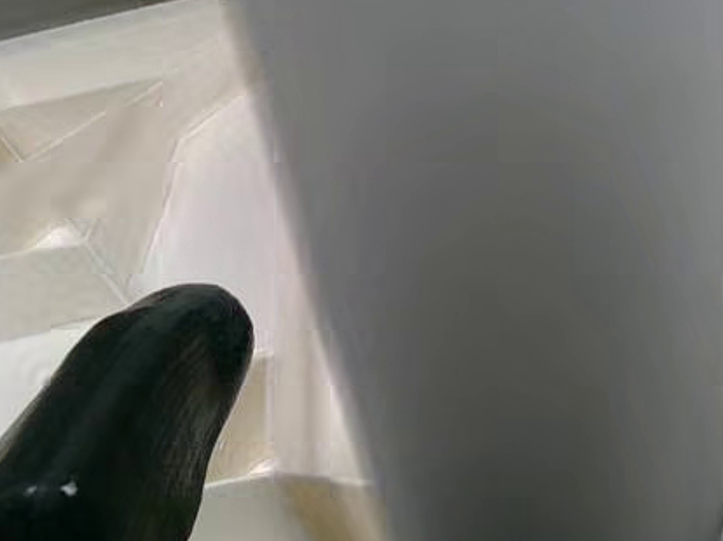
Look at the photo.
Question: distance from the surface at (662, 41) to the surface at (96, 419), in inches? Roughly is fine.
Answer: around 2 inches

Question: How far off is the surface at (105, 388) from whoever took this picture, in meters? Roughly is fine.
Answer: around 0.07 meters

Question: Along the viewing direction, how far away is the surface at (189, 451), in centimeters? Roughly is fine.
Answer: around 8 centimeters

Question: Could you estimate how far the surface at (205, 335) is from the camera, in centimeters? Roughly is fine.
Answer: around 9 centimeters

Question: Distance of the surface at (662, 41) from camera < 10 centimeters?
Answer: yes

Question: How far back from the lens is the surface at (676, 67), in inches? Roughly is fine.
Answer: around 2 inches

